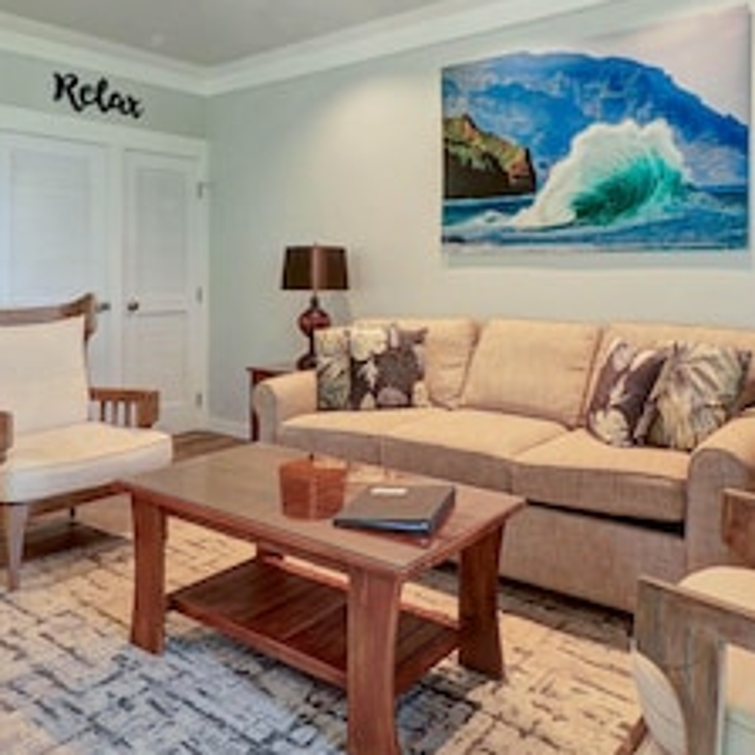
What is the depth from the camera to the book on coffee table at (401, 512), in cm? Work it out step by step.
Edge pixels: (341, 509), (450, 509)
Actual size across the line of sight ≈ 27.9 cm
Size in pixels = 450 - 341 = 109 px
Focal length ≈ 800 px
Depth = focal length × actual size / size in pixels = 800 × 27.9 / 109 = 204.8 cm
